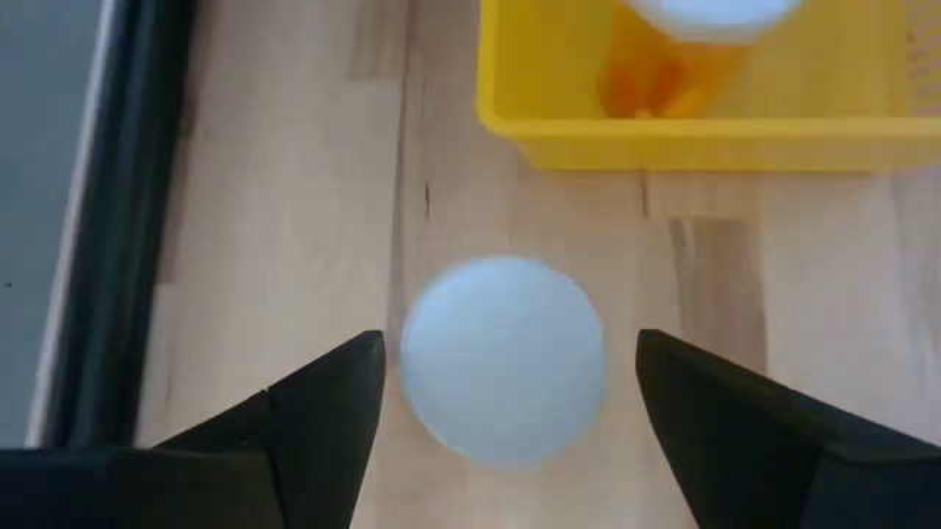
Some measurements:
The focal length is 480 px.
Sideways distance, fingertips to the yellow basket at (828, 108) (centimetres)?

About 12.0 centimetres right, I think.

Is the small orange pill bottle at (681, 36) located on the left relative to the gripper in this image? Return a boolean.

False

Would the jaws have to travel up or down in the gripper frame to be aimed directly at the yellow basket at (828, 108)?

Move the gripper up.

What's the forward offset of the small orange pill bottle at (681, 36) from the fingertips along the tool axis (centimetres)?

3.2 centimetres ahead.

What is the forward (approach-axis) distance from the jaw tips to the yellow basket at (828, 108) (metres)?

0.088 metres in the pointing direction.

